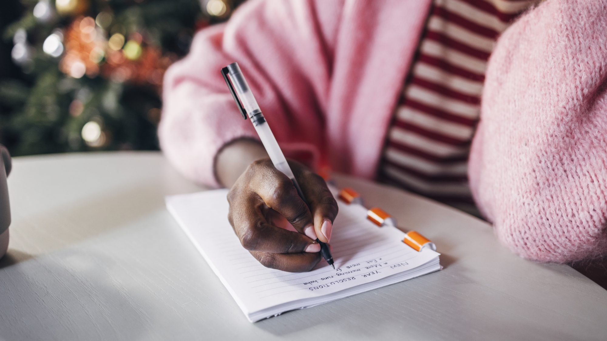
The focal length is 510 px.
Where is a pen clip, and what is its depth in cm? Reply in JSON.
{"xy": [233, 91], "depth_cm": 33.6}
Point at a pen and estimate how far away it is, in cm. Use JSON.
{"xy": [263, 132], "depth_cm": 33.2}
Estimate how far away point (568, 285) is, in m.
0.306
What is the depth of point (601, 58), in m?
0.302
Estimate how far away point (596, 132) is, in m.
0.306
